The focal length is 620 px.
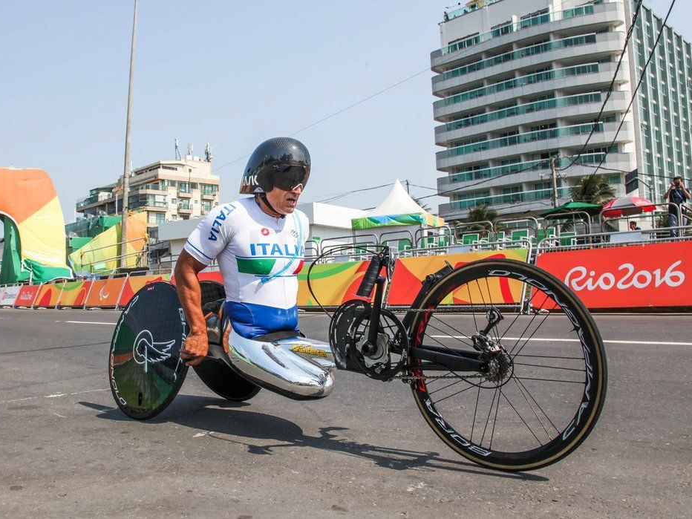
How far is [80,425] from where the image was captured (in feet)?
13.4

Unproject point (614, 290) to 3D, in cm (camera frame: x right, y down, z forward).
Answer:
(470, 55, 1099)

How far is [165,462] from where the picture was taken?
3.22 meters

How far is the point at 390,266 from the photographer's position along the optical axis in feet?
11.3

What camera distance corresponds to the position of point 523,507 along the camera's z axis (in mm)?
2491

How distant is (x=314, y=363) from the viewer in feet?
11.4

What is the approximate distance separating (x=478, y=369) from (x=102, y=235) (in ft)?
116

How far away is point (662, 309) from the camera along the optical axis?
419 inches

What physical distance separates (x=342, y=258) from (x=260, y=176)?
16527 millimetres

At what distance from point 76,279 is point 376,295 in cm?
2702

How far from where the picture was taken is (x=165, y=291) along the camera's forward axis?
4.12 meters

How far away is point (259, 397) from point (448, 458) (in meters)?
2.09

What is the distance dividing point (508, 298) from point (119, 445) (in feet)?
7.93

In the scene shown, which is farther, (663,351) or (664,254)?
(664,254)

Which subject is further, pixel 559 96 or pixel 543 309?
pixel 559 96

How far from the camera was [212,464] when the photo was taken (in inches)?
125

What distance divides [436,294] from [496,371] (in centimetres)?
48

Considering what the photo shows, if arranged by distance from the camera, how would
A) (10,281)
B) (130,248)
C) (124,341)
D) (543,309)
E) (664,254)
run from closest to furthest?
(543,309), (124,341), (664,254), (10,281), (130,248)

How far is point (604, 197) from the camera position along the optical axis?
6210cm

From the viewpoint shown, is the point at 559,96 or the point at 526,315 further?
the point at 559,96

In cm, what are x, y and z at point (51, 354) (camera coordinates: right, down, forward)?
(-378, 122, 792)

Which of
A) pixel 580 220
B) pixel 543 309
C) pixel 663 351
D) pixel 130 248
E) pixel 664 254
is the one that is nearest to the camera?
pixel 543 309

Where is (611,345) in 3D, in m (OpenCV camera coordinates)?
(2.83, 0.92, 6.70)
